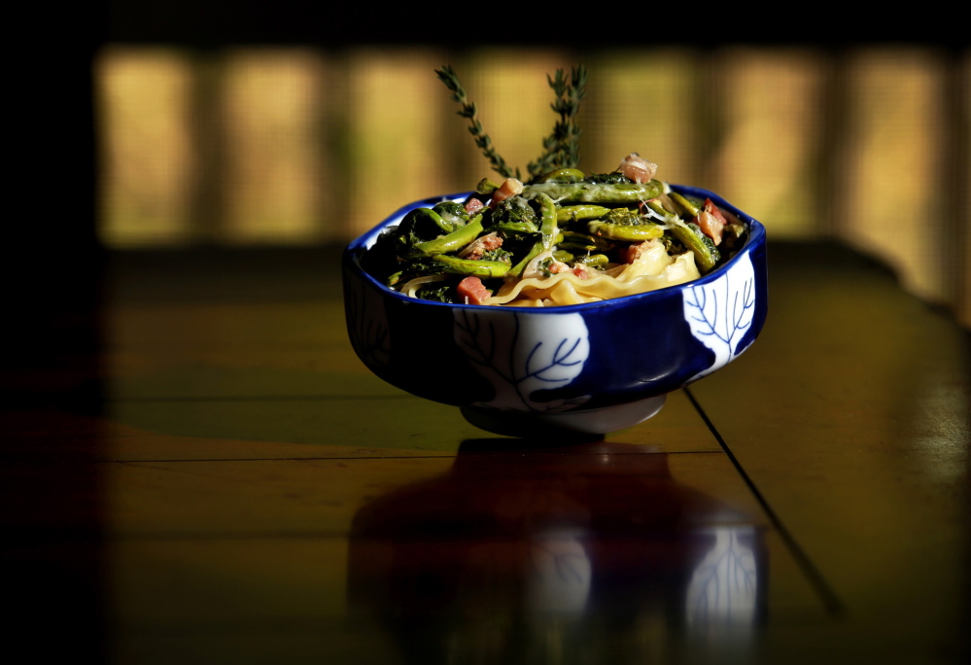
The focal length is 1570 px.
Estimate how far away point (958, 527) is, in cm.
52.4
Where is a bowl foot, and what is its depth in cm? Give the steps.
Location: (564, 420)
Edge pixels: (472, 424), (659, 410)
Size in pixels = √((659 - 472)² + (424 - 410)²) = 188 px
True size ≈ 7.2 cm
Distance from the camera = focal length · true size / size in pixels = 1570 · 7.2 / 188 = 60.1 cm
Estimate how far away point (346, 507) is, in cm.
54.4
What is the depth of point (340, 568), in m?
0.499
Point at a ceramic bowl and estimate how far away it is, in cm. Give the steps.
Location: (558, 342)
Edge pixels: (357, 351), (759, 331)
Size in pixels = √((759 - 357)² + (351 - 331)²) = 402 px
True size ≈ 14.5 cm
Distance from the camera = focal length · true size / size in pixels = 1570 · 14.5 / 402 = 56.6 cm
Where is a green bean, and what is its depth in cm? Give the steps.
Location: (598, 192)
Edge pixels: (523, 192), (661, 192)
Size in pixels = 661 - 523 = 138 px
True size ≈ 5.4 cm
Distance from the camera = focal length · true size / size in pixels = 1570 · 5.4 / 138 = 61.4 cm
